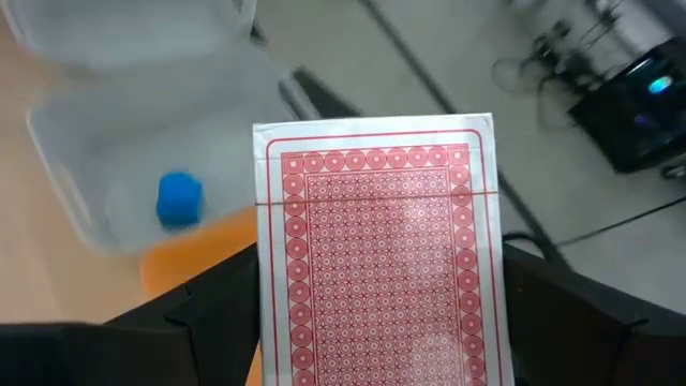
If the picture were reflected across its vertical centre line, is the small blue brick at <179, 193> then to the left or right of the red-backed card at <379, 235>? Right.
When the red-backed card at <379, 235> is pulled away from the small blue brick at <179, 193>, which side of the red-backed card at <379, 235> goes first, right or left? Right.
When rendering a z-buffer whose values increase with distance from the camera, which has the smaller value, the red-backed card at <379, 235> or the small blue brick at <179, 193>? The red-backed card.
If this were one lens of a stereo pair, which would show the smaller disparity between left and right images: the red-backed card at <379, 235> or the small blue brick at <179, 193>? The small blue brick.
